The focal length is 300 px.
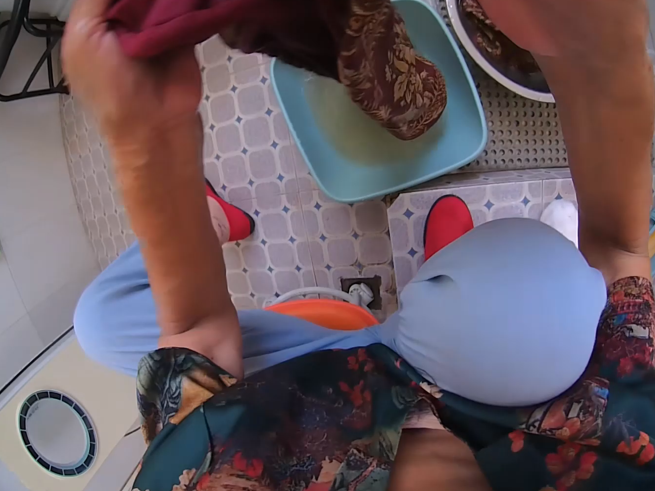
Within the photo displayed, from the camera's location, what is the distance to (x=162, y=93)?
0.385 feet

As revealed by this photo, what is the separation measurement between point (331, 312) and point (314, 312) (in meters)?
0.03

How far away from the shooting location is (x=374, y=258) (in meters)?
0.69

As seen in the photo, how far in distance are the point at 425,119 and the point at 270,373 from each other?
0.41 meters

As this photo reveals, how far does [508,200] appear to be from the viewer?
0.46m

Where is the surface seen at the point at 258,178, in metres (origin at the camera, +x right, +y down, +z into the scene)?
(-0.159, -0.153, 0.667)

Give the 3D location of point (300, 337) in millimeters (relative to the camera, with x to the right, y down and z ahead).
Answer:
(-41, 136, 429)

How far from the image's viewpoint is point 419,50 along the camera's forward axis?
0.46 meters

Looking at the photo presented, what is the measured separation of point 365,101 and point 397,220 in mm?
329

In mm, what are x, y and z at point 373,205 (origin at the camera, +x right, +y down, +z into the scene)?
(100, -86, 642)

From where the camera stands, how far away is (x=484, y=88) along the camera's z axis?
0.48m

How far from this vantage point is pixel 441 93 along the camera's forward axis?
1.339 ft

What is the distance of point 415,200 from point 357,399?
1.187 feet

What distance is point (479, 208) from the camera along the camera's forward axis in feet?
1.59

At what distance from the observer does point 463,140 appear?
46.1 cm

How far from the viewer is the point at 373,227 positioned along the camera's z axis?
65.9cm
